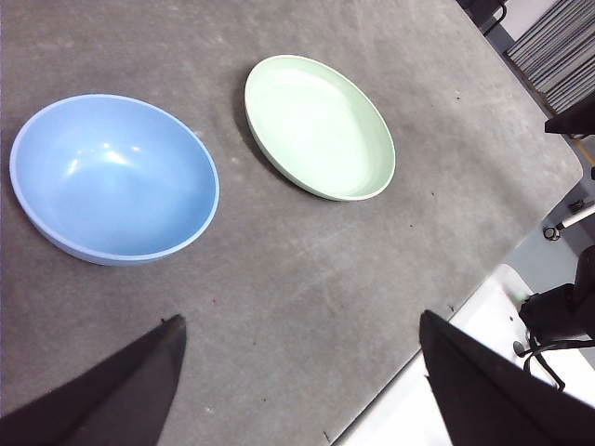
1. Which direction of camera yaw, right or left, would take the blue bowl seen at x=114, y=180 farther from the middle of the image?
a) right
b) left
a
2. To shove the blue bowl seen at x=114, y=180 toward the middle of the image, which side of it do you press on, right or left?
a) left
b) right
a
